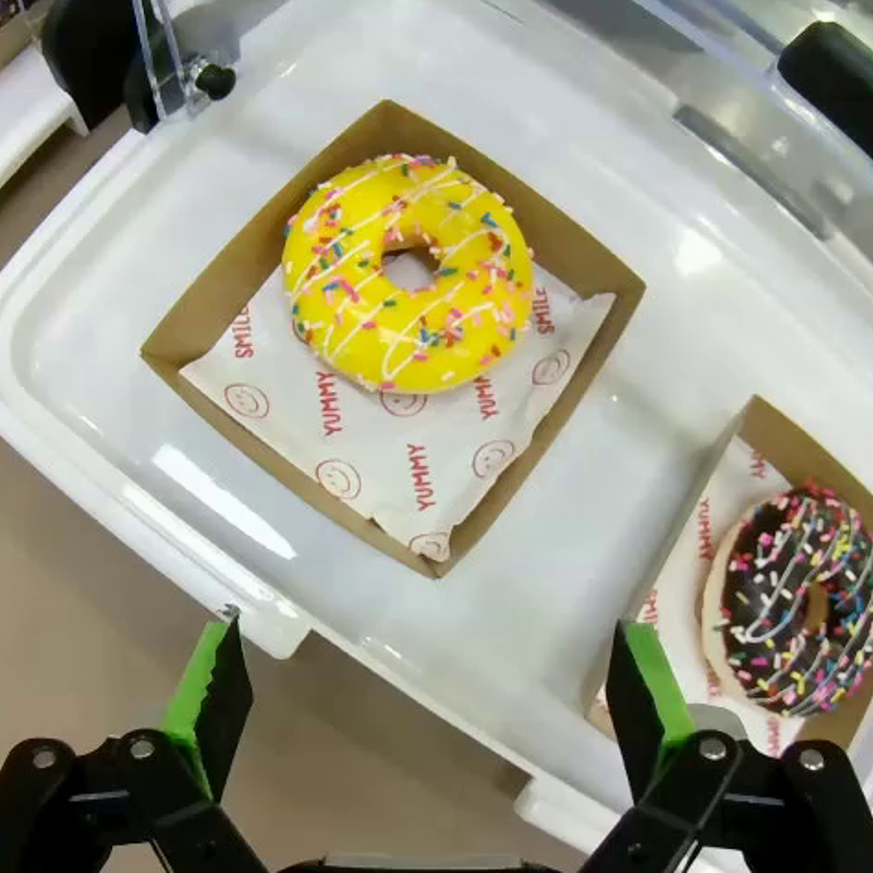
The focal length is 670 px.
The real-world width of the yellow donut is close to 90 mm.
Measured across, the cardboard box at (389, 128) comes to 136 mm.
The segment joining the cardboard box at (389, 128) and the yellow donut at (426, 339) has a length of 96 mm.
